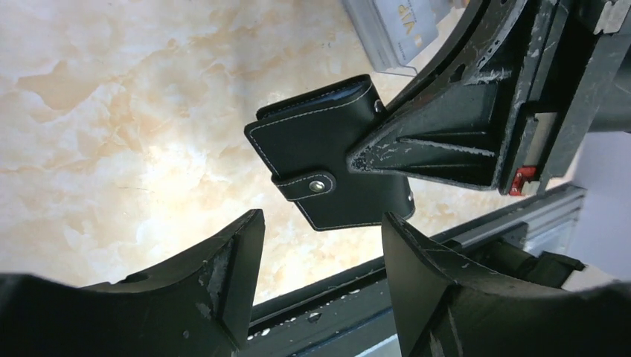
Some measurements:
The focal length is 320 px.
To line up with the cards located at [405, 22], the gripper should sidestep right.
The folded card holder located at [320, 160] reaches the cards located at [405, 22] after moving, by the camera's directions, 7.9 cm right, 13.4 cm up and 10.3 cm forward.
